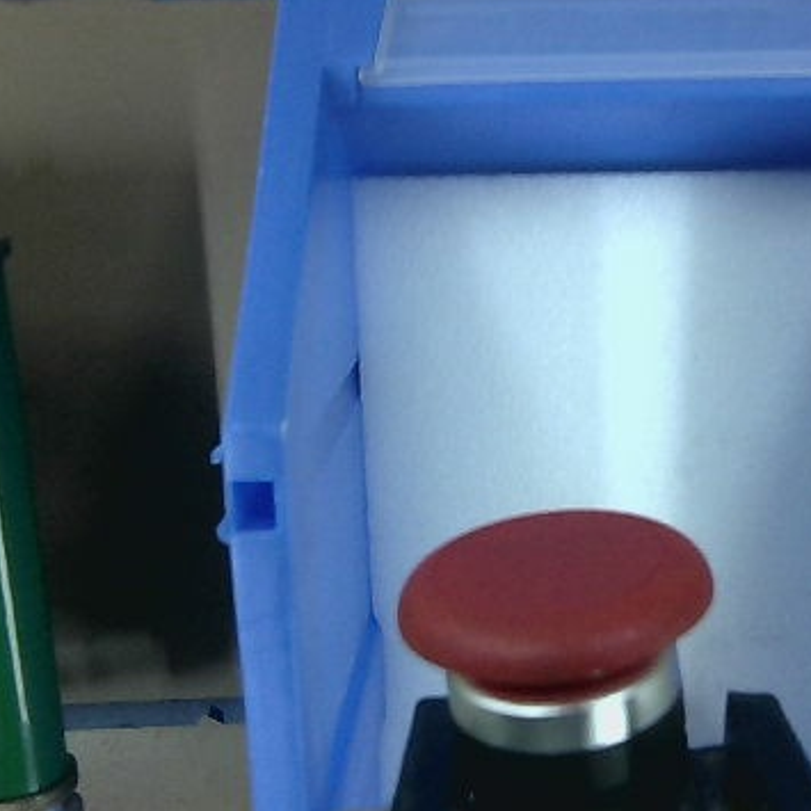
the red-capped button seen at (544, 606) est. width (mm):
42
